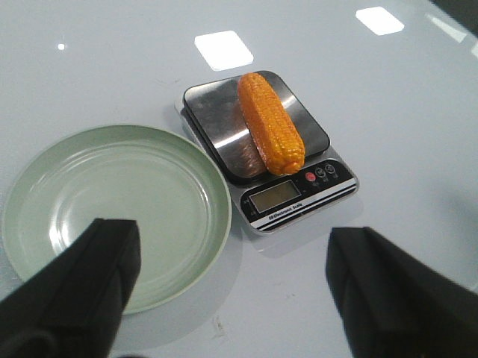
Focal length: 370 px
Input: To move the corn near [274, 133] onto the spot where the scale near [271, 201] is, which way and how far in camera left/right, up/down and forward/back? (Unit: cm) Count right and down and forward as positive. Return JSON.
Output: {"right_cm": -0.2, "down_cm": 6.9, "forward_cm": 1.4}
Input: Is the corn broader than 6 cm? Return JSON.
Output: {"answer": false}
